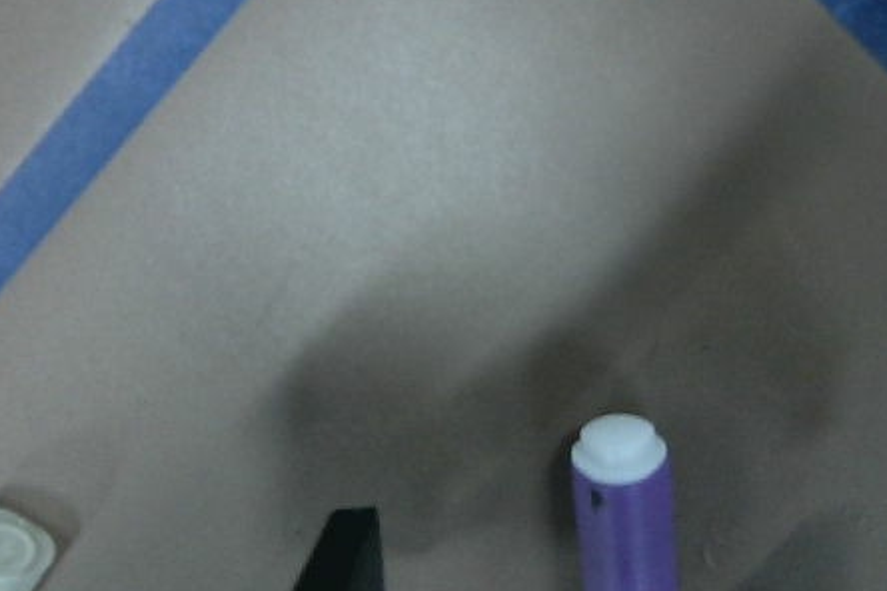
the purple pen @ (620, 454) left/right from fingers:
left: 0.4 centimeters
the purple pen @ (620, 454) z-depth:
14.6 centimeters
